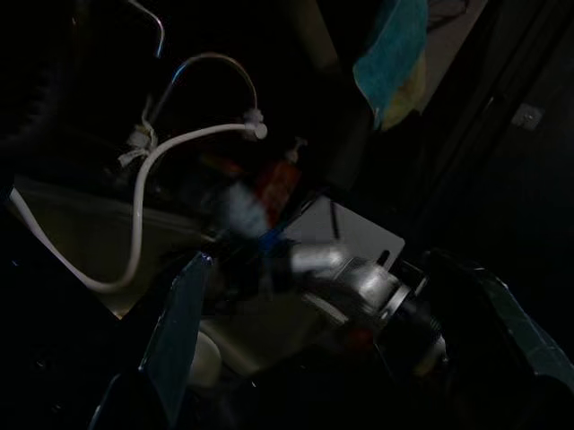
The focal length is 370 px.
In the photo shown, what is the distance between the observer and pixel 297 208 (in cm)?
99.9

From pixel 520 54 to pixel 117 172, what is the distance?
960 millimetres

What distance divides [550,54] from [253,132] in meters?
0.755

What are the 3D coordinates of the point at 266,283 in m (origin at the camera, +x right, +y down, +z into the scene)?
(-0.025, 0.074, 0.372)

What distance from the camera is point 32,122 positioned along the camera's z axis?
0.285 m

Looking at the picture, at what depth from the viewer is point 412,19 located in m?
0.593

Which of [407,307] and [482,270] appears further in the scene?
[407,307]

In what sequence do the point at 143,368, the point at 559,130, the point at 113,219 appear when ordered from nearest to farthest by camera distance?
the point at 143,368, the point at 113,219, the point at 559,130

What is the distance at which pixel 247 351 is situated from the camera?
0.717 metres

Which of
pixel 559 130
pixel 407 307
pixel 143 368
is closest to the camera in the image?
pixel 143 368

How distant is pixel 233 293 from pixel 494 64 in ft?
3.003

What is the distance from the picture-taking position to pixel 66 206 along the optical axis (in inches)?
21.13

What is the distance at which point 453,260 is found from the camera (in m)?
0.094

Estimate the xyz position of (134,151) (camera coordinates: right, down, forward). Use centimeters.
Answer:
(-25.5, -9.6, 58.8)

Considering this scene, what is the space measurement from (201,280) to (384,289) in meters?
0.280

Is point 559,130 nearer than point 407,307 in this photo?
No

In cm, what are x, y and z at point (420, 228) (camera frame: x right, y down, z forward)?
(32.5, 4.5, 91.8)

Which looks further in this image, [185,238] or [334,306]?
[185,238]

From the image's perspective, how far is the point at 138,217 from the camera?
0.427 meters

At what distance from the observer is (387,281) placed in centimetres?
35.8

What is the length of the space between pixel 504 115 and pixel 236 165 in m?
0.665

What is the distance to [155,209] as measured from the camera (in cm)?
66.5

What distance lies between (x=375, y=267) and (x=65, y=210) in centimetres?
45.3
